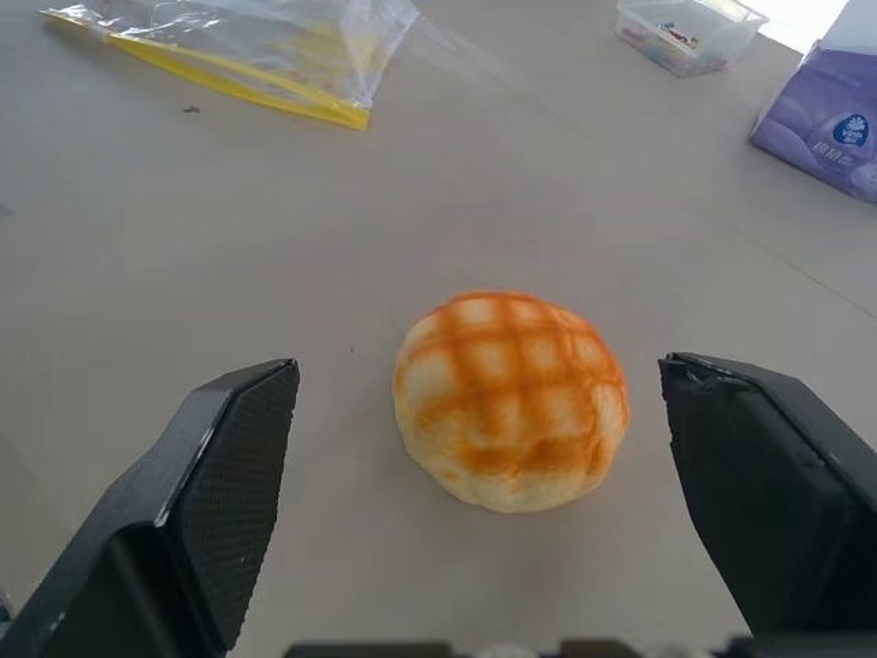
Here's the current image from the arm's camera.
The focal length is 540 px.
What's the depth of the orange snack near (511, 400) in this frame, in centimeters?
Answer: approximately 17.1 cm
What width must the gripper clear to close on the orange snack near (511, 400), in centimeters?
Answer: approximately 8.3 cm
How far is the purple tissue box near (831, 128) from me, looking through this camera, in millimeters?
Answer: approximately 384 mm
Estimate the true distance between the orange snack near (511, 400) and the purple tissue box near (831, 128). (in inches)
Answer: approximately 14.9 in
